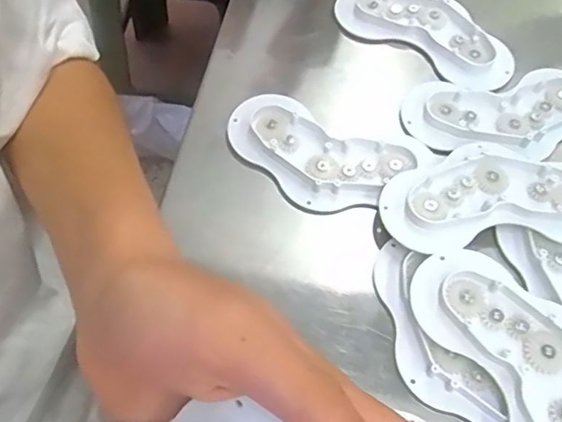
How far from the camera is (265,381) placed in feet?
0.513

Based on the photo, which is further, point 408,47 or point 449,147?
point 408,47

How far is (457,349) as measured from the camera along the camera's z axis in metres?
0.319

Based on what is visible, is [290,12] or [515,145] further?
[290,12]

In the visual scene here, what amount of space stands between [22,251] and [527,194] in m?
0.323

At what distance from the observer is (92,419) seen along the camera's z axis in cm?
39.8

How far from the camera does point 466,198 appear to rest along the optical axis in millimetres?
365

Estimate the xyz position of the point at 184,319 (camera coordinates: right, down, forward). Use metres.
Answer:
(-0.028, 0.031, 0.160)

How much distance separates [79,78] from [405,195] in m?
0.216

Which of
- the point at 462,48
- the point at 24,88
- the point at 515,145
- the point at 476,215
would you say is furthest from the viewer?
the point at 462,48

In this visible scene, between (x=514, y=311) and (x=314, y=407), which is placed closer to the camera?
(x=314, y=407)

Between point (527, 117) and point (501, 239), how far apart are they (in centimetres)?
10.4

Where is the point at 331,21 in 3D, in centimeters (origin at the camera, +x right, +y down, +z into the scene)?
(4.2, -15.8, 46.4)

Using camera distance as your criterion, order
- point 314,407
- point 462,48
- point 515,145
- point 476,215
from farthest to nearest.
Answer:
point 462,48 → point 515,145 → point 476,215 → point 314,407

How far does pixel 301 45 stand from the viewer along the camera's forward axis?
0.449 meters

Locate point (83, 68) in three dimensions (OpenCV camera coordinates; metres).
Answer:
(-0.119, -0.086, 0.334)

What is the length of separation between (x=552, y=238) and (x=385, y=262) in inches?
4.15

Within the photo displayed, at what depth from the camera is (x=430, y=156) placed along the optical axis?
1.297 feet

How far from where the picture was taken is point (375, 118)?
41.1 cm

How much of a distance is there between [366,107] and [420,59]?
0.214ft

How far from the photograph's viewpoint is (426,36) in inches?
17.46

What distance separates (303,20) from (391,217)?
0.208 metres

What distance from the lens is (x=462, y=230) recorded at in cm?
34.8
